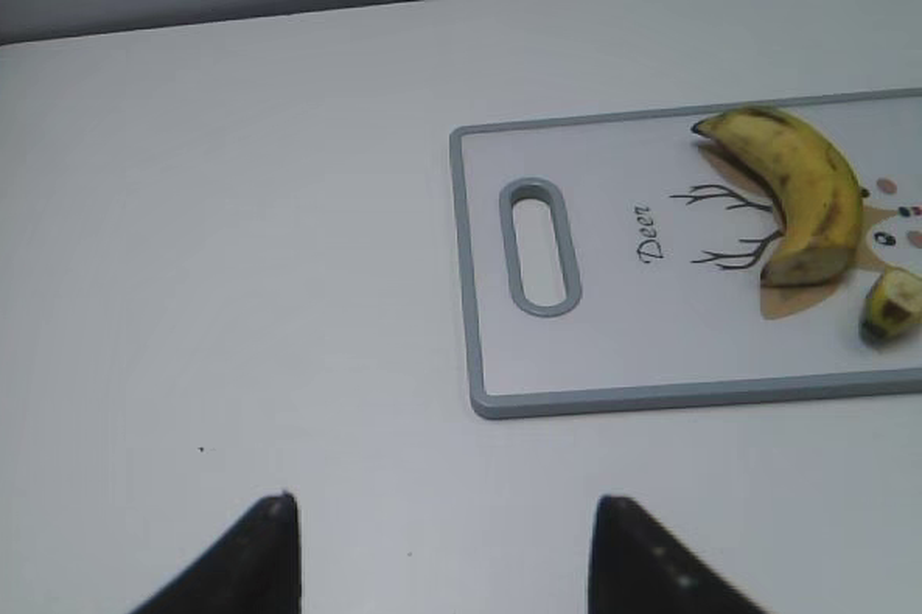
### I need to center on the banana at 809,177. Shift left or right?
right

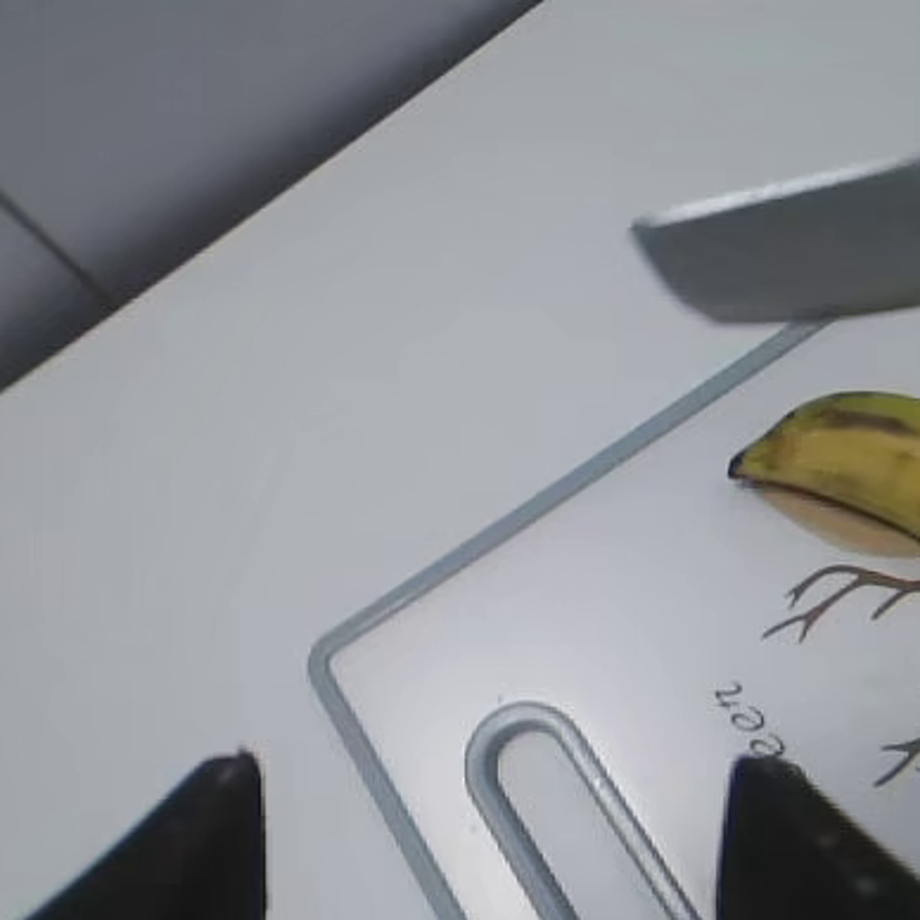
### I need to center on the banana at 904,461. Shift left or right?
right

